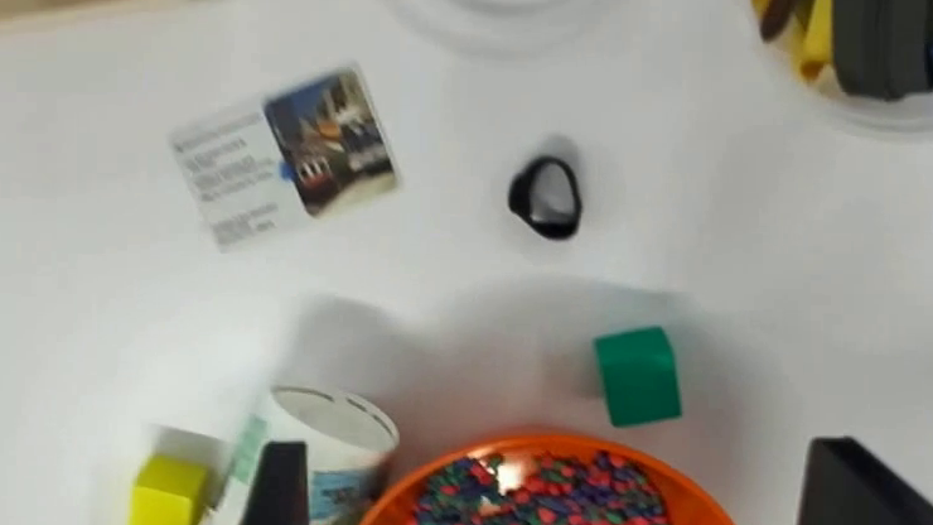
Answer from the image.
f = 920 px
Q: In the real world, how wide is the green block at pixel (634,352)?
[A] 1.2 inches [B] 0.5 inches
A: [A] 1.2 inches
Q: Let me know the depth of the green block at pixel (634,352).
[A] 15.2 inches [B] 40.6 inches [C] 24.9 inches [D] 9.3 inches
A: [A] 15.2 inches
